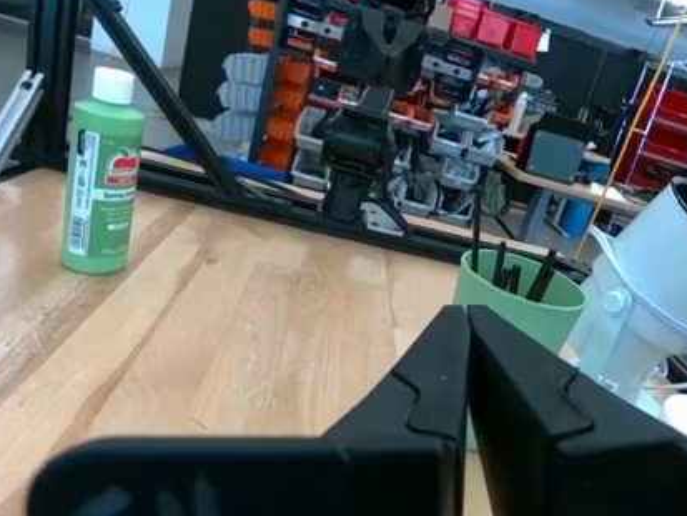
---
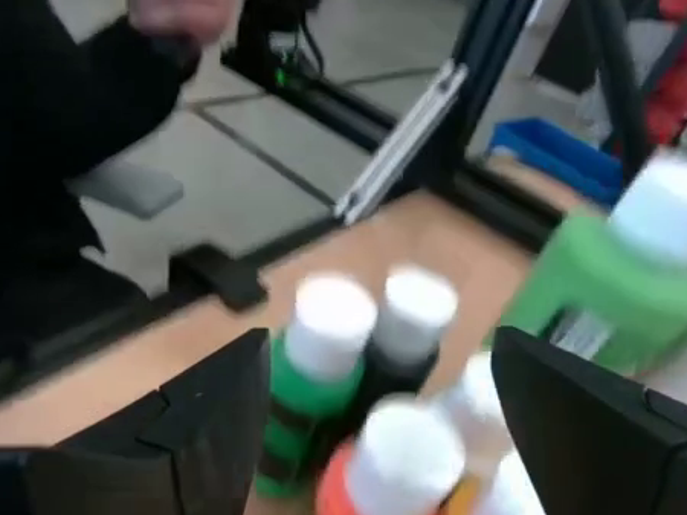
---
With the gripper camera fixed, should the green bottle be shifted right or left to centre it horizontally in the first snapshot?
Right

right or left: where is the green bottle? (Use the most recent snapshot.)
Right

